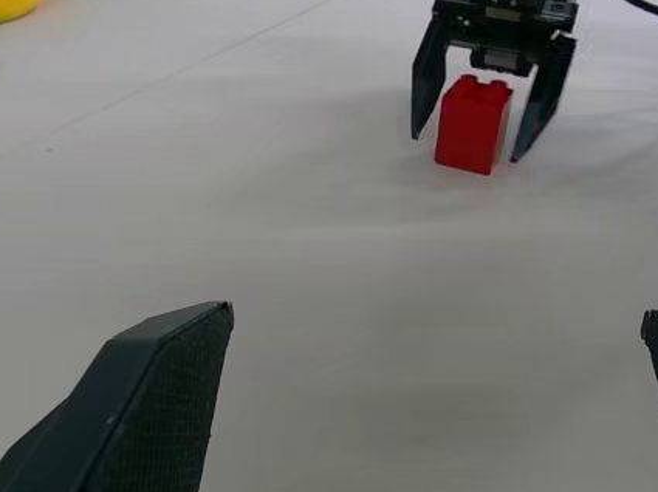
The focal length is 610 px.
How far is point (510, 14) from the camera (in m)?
0.317
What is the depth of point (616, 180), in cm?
32.4
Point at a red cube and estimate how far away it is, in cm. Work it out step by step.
Location: (471, 126)
Edges: (463, 171), (479, 81)
Size in the image = √((479 − 463)² + (171 − 81)²) = 91 px
Actual size ≈ 4.8 cm
Distance from the camera = focal length × actual size / size in the image = 610 × 4.8 / 91 = 32.2 cm
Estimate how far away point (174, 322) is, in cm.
8.5
